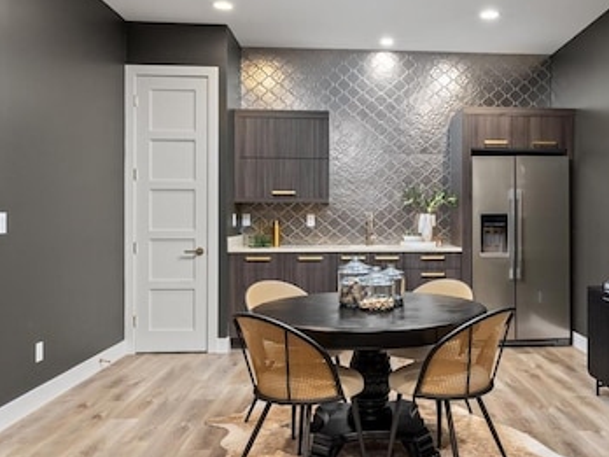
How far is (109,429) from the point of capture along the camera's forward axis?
3565 mm

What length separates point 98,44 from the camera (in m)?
4.90

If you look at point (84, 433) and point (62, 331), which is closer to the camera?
point (84, 433)

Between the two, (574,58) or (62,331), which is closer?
(62,331)

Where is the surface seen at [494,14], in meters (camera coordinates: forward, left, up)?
(4.61, -1.59, 1.79)

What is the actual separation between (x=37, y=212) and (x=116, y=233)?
1.22m

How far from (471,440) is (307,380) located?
3.75ft

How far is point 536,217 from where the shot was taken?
500 cm

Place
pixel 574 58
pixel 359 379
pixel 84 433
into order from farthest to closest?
pixel 574 58
pixel 84 433
pixel 359 379

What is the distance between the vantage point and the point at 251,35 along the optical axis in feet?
18.3

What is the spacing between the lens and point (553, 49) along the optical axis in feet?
18.2

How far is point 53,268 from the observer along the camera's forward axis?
422 cm

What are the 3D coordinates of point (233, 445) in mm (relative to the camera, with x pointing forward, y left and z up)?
(3194, 360, -1162)

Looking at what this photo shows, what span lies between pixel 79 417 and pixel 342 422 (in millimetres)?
1710

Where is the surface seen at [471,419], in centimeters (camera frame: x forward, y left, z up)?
(338, -102, -116)

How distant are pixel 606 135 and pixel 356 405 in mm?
3189

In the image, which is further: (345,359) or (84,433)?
(345,359)

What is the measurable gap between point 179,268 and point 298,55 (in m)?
2.43

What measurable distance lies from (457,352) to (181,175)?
11.4 ft

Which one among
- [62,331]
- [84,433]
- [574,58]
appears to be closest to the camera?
[84,433]

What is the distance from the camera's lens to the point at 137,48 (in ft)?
17.8

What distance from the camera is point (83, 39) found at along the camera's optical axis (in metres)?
4.64

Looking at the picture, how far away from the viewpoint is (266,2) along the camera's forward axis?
467 cm
